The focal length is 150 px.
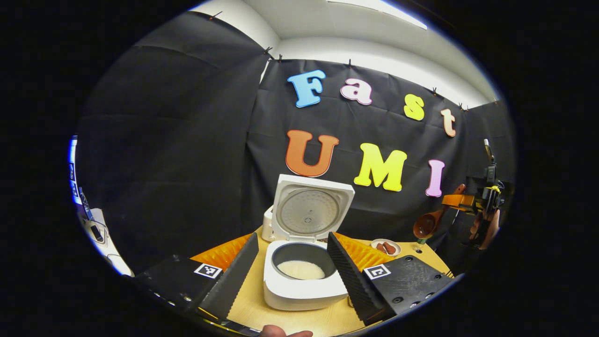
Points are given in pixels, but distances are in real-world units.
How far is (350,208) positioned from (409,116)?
0.82m

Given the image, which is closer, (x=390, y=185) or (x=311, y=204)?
(x=311, y=204)

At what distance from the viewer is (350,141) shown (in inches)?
33.81

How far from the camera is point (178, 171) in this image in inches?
20.67

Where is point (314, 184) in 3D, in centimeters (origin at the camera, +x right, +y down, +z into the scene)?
(4.0, 4.0, 38.9)

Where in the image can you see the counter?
[253, 304]

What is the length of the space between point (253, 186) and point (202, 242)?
1.767ft

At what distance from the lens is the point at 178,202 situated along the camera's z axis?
536mm

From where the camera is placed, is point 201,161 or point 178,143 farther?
point 201,161

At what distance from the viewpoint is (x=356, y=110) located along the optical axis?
83.3cm

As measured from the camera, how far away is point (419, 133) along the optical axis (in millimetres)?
750

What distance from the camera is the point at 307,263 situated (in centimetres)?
43.2

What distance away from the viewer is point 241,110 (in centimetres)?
77.1

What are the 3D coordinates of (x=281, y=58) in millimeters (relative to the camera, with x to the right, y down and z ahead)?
(-139, -1009, 861)

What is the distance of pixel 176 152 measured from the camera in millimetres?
499

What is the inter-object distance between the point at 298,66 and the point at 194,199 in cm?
119.3

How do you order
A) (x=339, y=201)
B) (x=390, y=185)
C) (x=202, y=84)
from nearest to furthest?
1. (x=339, y=201)
2. (x=202, y=84)
3. (x=390, y=185)
